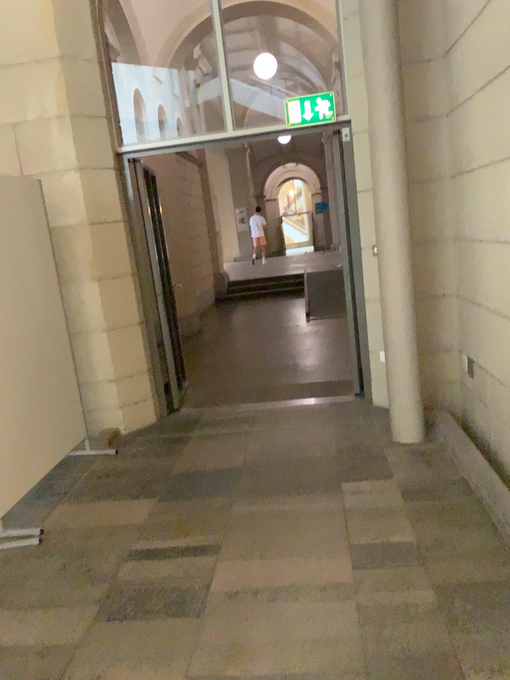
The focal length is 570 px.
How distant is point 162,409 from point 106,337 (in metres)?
0.85

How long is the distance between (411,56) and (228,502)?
3245mm

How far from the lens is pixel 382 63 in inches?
131

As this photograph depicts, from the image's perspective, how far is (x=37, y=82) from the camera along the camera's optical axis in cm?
402

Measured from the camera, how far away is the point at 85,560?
270cm

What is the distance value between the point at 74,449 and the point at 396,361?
2.30m

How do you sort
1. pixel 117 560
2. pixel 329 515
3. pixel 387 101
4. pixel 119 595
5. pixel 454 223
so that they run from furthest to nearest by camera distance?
pixel 454 223
pixel 387 101
pixel 329 515
pixel 117 560
pixel 119 595

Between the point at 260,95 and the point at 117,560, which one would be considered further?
the point at 260,95

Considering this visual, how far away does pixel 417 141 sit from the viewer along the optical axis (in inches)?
157

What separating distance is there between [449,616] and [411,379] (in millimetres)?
1831

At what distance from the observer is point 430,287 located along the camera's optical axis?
13.2ft

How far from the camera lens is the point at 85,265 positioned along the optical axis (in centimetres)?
424

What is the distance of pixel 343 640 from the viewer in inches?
78.6

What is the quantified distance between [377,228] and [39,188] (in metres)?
2.42

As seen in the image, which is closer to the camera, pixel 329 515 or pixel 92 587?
pixel 92 587

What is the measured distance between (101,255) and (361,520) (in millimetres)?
2745

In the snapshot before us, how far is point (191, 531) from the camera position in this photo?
2.85 m

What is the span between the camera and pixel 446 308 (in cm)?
390

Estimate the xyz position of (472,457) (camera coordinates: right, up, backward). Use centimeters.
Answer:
(121, -66, -316)

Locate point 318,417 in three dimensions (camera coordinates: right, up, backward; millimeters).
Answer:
(481, -606, -4352)

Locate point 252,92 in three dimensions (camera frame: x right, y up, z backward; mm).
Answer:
(-28, 1894, -4387)

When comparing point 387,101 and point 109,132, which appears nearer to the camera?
point 387,101

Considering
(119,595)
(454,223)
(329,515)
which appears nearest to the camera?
(119,595)
